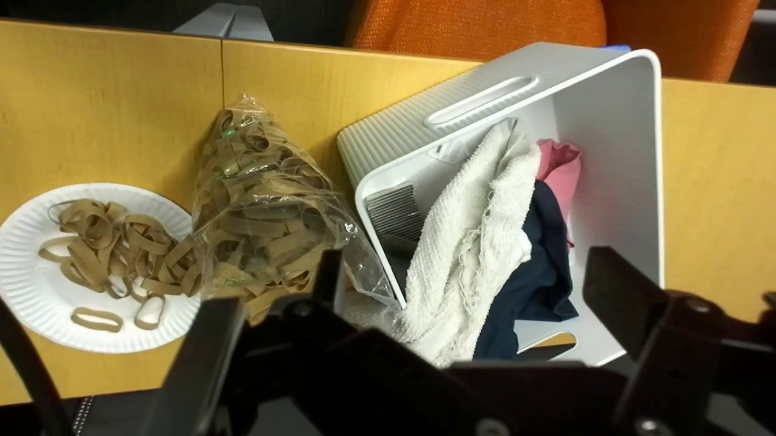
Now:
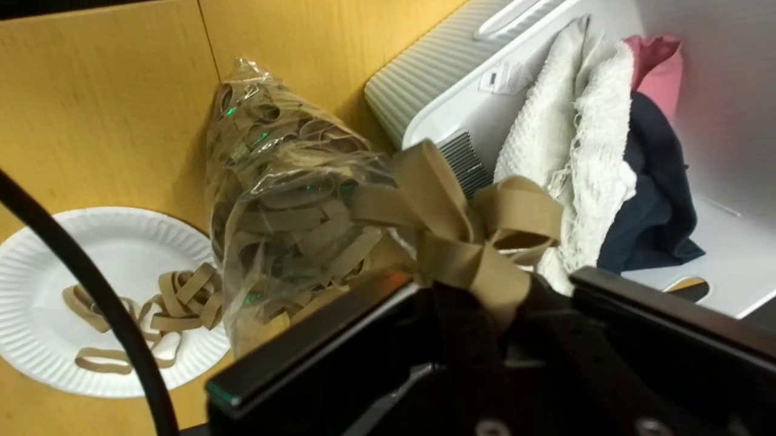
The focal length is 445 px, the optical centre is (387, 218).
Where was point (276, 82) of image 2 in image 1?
[269, 118]
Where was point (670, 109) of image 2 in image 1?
[565, 199]
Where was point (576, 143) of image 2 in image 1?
[487, 212]
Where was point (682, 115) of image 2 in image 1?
[577, 204]
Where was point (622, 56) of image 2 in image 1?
[532, 155]
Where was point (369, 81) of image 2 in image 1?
[342, 131]
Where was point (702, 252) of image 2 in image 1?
[576, 313]
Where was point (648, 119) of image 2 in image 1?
[547, 204]
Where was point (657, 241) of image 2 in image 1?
[546, 299]
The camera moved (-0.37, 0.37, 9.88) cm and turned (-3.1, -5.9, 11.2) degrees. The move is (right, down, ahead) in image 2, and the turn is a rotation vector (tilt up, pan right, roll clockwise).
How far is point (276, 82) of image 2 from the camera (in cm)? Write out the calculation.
Match in image 1: (269, 118)
Lens distortion: small
Corrected for the turn = (269, 118) rotated by (3.1, 5.9, -11.2) degrees = (296, 115)
Parallax in y = 115 - 82 = 33 px
Pixels from centre = 115 - 218 = -103 px
Depth = (focal length * move down - pixels from centre * move ahead) / parallax = (445 * 0.37 - (-103) * 9.88) / 33 = (164.65 - (-1017.64)) / 33 = 1182.29 / 33 = 35.8 cm
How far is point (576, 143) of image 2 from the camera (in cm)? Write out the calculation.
Match in image 1: (487, 212)
Lens distortion: small
Corrected for the turn = (487, 212) rotated by (3.1, 5.9, -11.2) degrees = (531, 163)
Parallax in x = 531 - 576 = -45 px
Pixels from centre = 531 - 387 = 144 px
Depth = (focal length * move right - pixels from centre * move ahead) / parallax = (445 * (-0.37) - 144 * 9.88) / (-45) = (-164.65 - 1422.72) / (-45) = -1587.37 / (-45) = 35.3 cm
